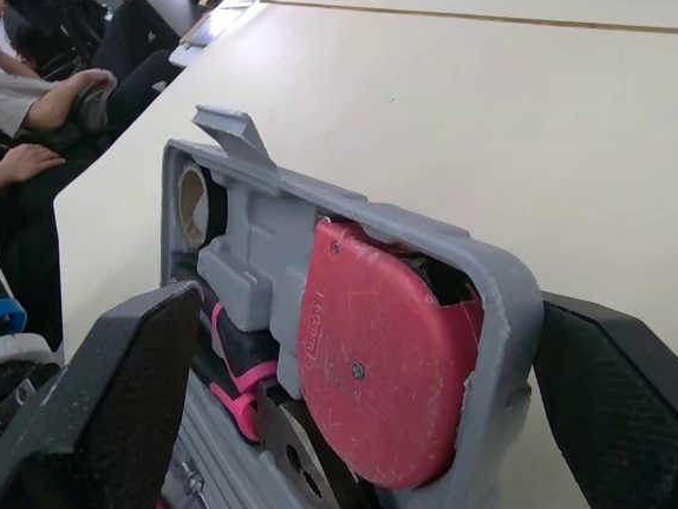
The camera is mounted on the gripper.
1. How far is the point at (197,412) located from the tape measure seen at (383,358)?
15.2 centimetres
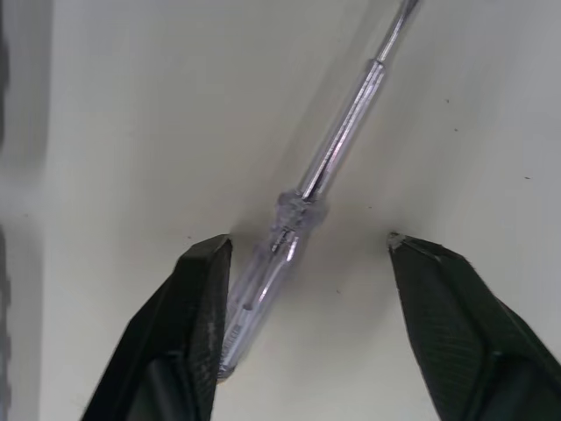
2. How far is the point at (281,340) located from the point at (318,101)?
7.2 centimetres
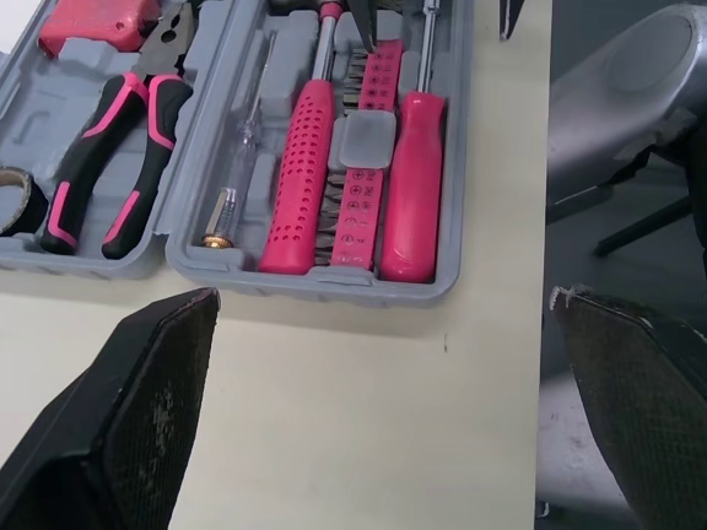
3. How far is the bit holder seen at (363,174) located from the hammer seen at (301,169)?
2.8 centimetres
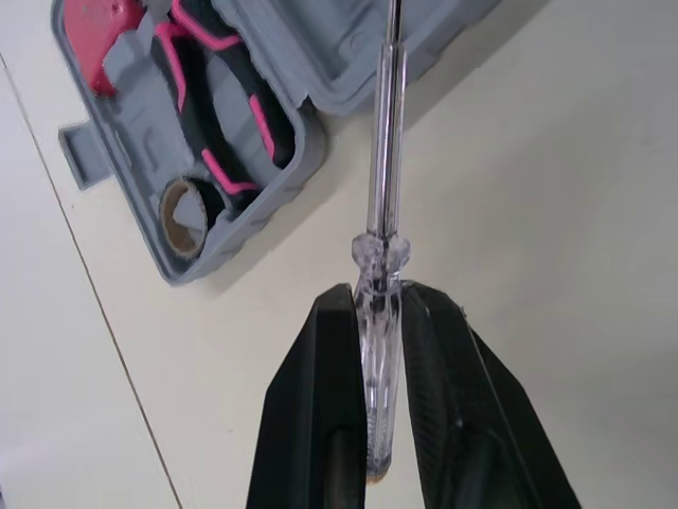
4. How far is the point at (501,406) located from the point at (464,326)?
1.7 centimetres
